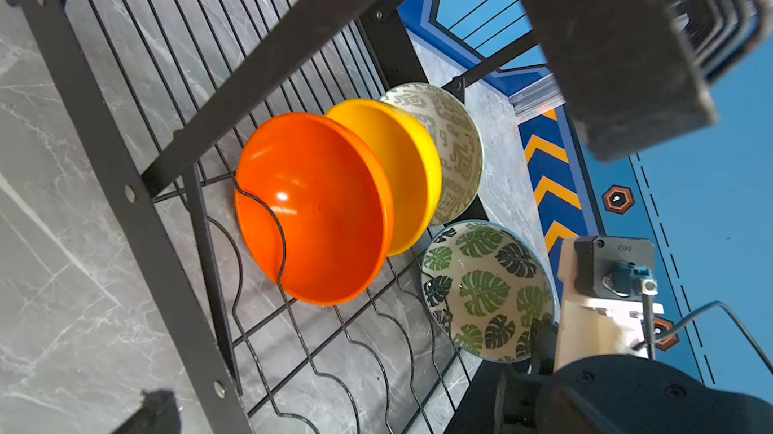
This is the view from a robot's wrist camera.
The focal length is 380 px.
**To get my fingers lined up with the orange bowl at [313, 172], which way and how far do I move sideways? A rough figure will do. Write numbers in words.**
Four centimetres left

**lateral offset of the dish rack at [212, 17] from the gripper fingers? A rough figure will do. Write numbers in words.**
Twelve centimetres left

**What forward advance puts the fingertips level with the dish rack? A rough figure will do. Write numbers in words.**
Twenty-six centimetres

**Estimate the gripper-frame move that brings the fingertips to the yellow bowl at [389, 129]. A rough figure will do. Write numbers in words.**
One centimetre right; one centimetre up; eighteen centimetres forward

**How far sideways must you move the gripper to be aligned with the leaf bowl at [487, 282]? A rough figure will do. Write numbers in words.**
Eleven centimetres right

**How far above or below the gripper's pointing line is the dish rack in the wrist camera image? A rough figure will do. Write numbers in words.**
Seven centimetres up

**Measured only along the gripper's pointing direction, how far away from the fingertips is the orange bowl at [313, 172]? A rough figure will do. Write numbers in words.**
Seventeen centimetres

